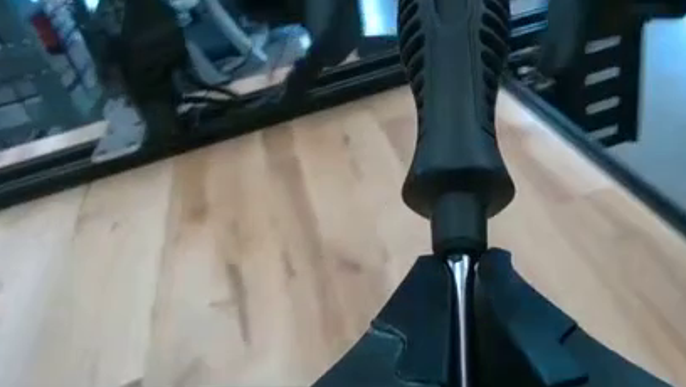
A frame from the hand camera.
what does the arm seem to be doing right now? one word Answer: Holding
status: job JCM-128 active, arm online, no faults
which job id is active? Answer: The active job is JCM-128.
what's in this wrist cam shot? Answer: A dark gripper holds a tool with a black ribbed handle and a shiny metal shaft above a light wood surface, with blurry equipment behind a dark frame in the background.
Tell me whether the spot at pixel column 572, row 111 is closer to the camera than the black-handled screwdriver at column 453, row 91. Answer: No.
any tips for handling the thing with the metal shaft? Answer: Keep a firm grip on the shaft so it doesn't twist or slip, and keep the tip away from people.
